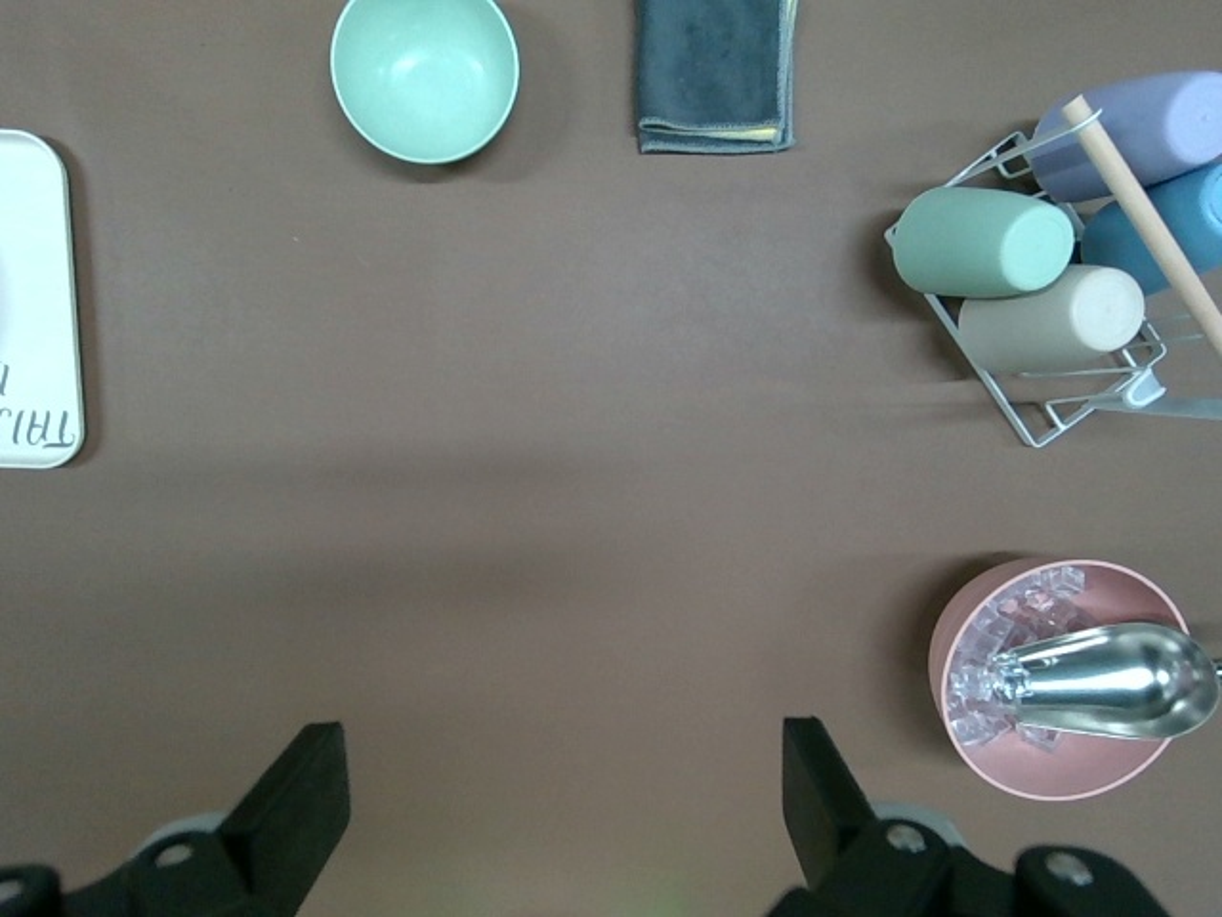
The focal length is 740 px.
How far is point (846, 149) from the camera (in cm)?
59.7
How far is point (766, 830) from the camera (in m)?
0.678
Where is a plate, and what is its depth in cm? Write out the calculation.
Position in the image: (41, 352)
Edge pixels: (42, 140), (42, 469)
Size in the image = 469 - 140 = 329 px
Real size ≈ 26.3 cm
Distance from the camera = focal length · real size / size in the image = 740 · 26.3 / 329 = 59.2 cm
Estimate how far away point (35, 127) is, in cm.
58.2
